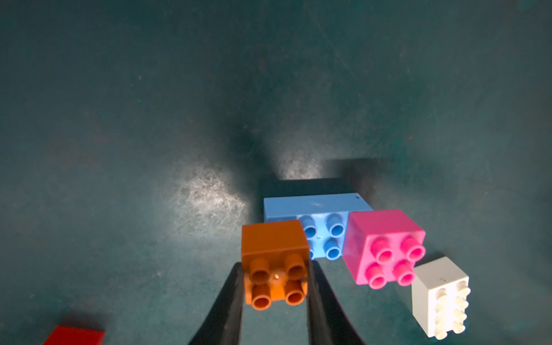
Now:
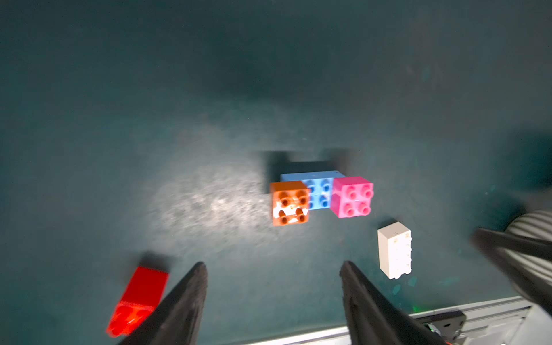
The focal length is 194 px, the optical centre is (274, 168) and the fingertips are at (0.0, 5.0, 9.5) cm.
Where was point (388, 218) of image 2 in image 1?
[432, 251]
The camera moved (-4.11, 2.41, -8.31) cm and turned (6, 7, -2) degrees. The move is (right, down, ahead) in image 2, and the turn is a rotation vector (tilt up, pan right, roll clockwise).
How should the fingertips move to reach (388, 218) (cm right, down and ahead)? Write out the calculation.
Match in image 1: (432, 251)
Lens distortion: small
Corrected for the turn = (432, 251) rotated by (-6, -7, 2) degrees = (400, 273)
Shift in y = 273 − 218 = 55 px
Pixels from centre = 273 − 168 = 105 px
Depth = (focal length × move down − pixels from centre × move ahead) ÷ shift = (194 × 2.41 − 105 × (-8.31)) ÷ 55 = (467.54 − (-872.55)) ÷ 55 = 1340.09 ÷ 55 = 24.4 cm
Right of the camera ≈ 14.5 cm
Down from the camera ≈ 5.9 cm
Offset = (right, down, depth) − fingertips = (14.5, 5.9, 24.4) − (0.0, 5.0, 9.5) = (14.5, 0.9, 14.9) cm
Between the fingers? no
